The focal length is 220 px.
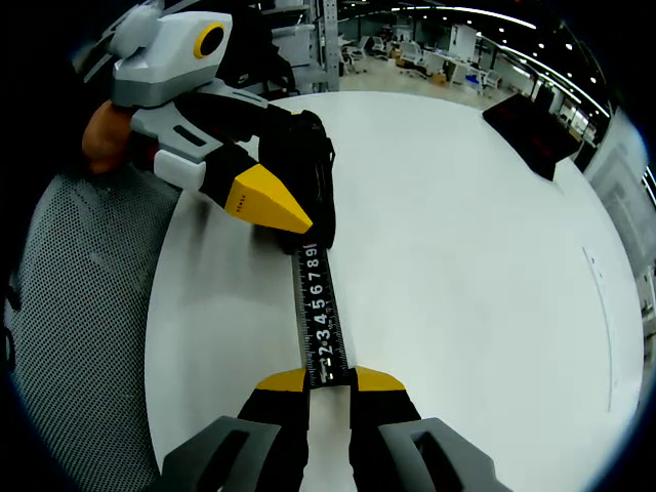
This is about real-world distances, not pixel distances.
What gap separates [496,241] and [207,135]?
255mm

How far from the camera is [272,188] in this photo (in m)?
0.113

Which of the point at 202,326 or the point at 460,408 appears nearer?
the point at 460,408

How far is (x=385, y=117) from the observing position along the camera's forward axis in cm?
28.2

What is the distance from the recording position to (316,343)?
11.2 centimetres

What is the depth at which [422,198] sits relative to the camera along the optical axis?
193 mm

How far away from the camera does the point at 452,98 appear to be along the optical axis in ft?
6.699

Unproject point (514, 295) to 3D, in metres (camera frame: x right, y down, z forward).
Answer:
(0.165, 0.031, 0.141)

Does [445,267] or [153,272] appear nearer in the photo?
[445,267]

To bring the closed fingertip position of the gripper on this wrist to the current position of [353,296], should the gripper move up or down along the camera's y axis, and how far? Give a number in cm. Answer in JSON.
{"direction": "up", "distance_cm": 3.7}

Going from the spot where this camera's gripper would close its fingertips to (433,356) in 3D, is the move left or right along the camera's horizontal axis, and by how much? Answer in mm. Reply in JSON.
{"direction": "right", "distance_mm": 66}

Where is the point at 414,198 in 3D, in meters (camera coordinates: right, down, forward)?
(0.081, -0.060, 0.193)

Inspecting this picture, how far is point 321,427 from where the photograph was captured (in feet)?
0.348

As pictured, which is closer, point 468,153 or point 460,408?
point 460,408

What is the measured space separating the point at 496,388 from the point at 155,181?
1.345ft

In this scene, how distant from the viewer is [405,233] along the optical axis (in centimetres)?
17.3

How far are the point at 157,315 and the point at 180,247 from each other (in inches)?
2.74

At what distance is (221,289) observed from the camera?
0.503 feet

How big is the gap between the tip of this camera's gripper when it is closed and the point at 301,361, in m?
0.023

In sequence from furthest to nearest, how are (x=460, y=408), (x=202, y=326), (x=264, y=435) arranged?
(x=202, y=326) → (x=460, y=408) → (x=264, y=435)

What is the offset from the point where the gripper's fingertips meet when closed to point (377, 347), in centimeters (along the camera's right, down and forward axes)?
(2.7, -0.5, 0.6)

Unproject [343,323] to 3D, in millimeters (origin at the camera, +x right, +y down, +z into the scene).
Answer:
(9, 42, 140)

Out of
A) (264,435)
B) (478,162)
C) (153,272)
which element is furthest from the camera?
(478,162)

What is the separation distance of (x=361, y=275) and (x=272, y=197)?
0.083 metres

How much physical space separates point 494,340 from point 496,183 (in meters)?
0.206

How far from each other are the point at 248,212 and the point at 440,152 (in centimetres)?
25.5

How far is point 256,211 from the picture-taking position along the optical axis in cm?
11.5
